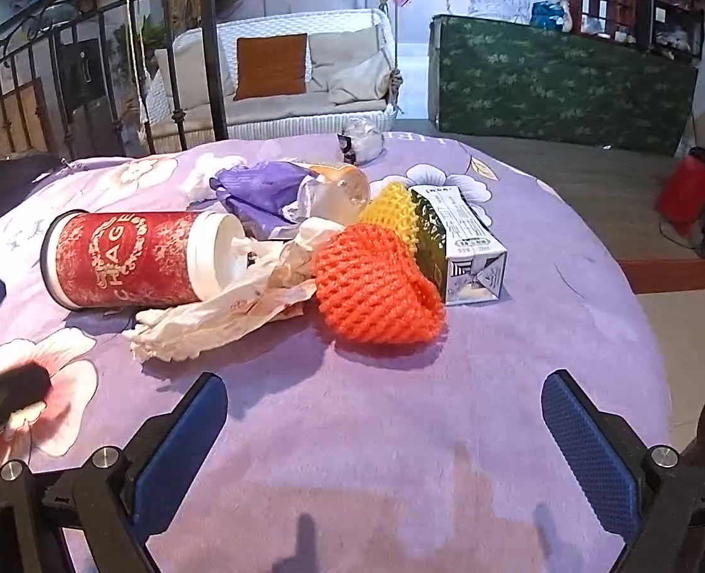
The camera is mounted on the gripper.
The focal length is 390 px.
<question>Range to the spot at pixel x=485, y=472, in metres? Leave out the unit.</question>
<answer>0.175</answer>
<question>What's the depth of the spot at pixel x=124, y=296 in this frame, in metres? Leave out the unit.</question>
<answer>0.251</answer>
<question>Guess how far the purple flowered cloth @ x=543, y=315 is from the lens. (Unit: metres) Leave out the unit.</question>
<answer>0.265</answer>
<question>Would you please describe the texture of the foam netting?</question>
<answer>It has an open, diamond-like mesh texture.</answer>
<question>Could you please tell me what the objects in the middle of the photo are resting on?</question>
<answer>They are resting on a table covered with a cloth.</answer>
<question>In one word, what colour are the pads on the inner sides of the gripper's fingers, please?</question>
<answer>Blue</answer>
<question>With the spot @ x=463, y=251 as zero, what's the depth of the purple bag @ x=257, y=194, in metres? Leave out the unit.</question>
<answer>0.067</answer>
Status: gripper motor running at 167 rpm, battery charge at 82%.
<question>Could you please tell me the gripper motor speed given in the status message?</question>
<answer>The gripper motor is running at 167 rpm.</answer>
